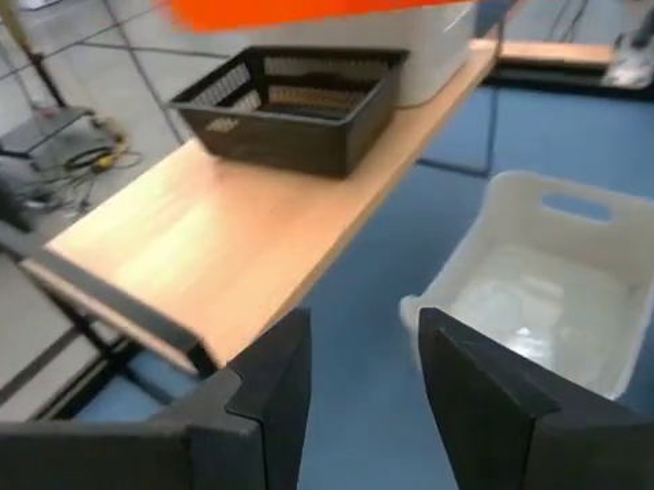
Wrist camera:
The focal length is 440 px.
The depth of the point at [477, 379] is 7.3 cm.
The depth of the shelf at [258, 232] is 28.5 cm.
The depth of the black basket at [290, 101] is 40.7 cm.
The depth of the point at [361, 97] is 36.0 cm.
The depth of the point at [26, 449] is 3.5 cm.
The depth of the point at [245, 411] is 5.9 cm.
